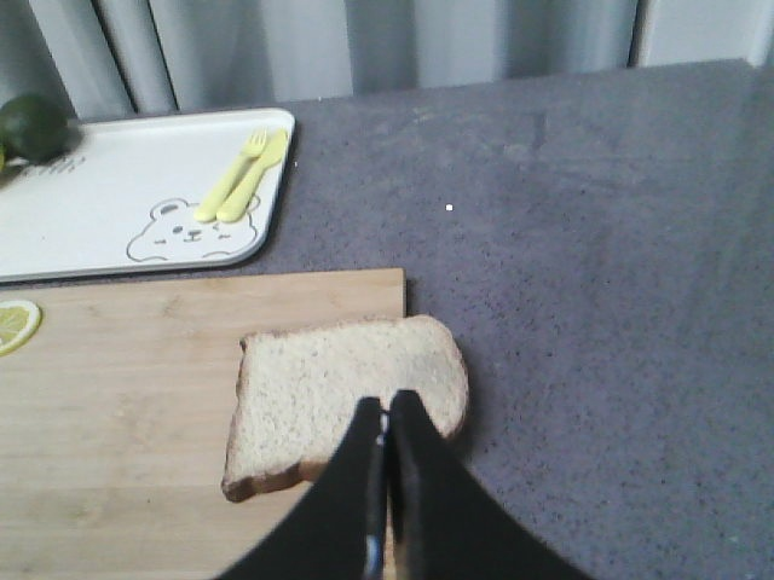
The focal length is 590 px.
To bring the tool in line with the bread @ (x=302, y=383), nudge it left.
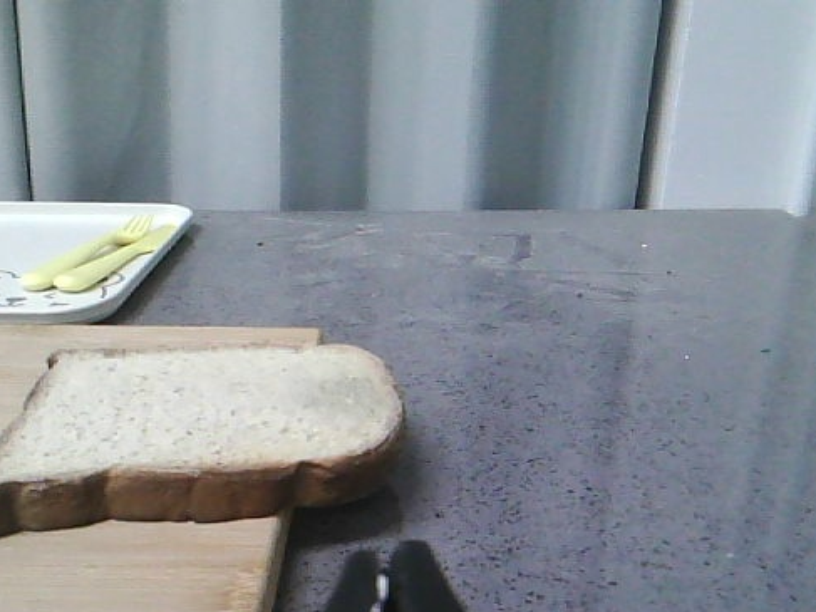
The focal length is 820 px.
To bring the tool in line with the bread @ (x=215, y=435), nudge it left.
